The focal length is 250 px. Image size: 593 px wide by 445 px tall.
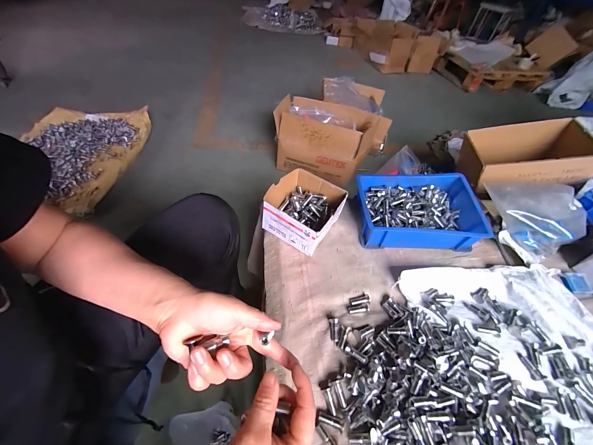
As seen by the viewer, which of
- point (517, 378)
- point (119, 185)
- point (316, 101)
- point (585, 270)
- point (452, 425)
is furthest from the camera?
point (316, 101)

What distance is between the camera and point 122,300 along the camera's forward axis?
0.262 m

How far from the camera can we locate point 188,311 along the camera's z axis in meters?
0.249

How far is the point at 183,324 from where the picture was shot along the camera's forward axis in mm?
246

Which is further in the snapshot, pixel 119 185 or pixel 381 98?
pixel 381 98

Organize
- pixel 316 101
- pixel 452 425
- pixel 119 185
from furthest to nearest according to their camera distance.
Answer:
pixel 316 101
pixel 119 185
pixel 452 425

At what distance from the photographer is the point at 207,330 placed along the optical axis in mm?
250

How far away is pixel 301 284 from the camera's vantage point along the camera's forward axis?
1.581ft

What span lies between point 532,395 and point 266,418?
44.1 cm

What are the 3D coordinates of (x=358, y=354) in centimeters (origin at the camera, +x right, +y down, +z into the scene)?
(9.8, 20.5, 39.3)

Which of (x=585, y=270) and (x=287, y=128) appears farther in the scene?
(x=287, y=128)

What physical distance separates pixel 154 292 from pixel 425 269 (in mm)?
473

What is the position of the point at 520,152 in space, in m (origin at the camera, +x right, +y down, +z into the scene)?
(0.833, -0.260, 0.935)

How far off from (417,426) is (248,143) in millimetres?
1311

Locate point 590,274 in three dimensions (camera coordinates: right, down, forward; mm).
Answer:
(642, 113, 550)

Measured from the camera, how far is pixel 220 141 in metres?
1.361

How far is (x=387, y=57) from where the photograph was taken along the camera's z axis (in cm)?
235.3

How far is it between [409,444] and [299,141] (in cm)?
100.2

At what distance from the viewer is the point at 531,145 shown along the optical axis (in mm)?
908

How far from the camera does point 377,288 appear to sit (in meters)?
0.494

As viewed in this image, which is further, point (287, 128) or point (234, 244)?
point (287, 128)

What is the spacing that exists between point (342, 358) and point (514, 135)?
39.41 inches

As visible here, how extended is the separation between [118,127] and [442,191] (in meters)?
1.513
